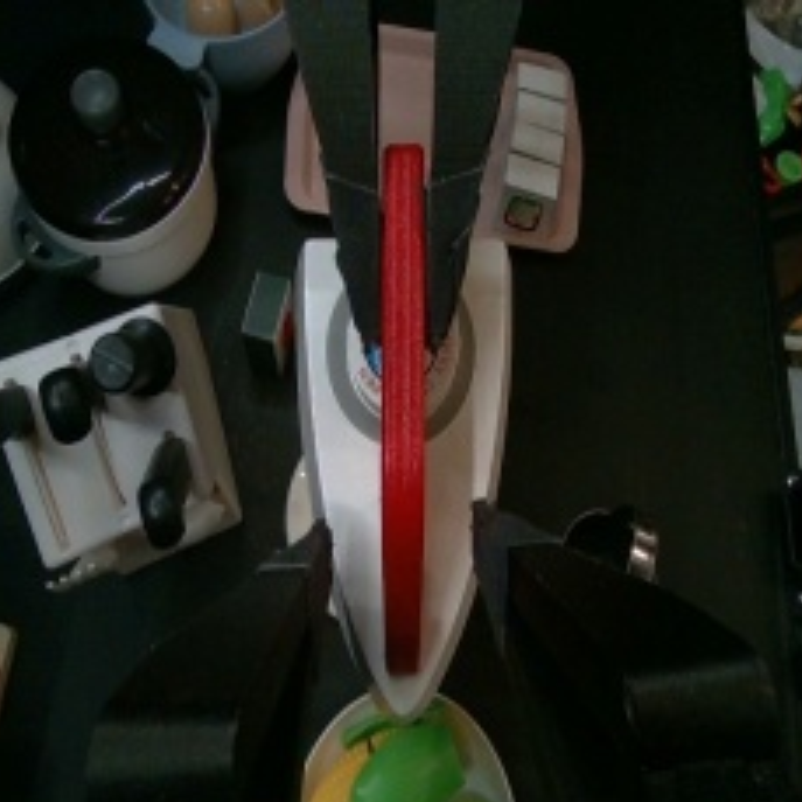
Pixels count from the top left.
width (the dark pot lid @ <106, 141>):
3.9in.
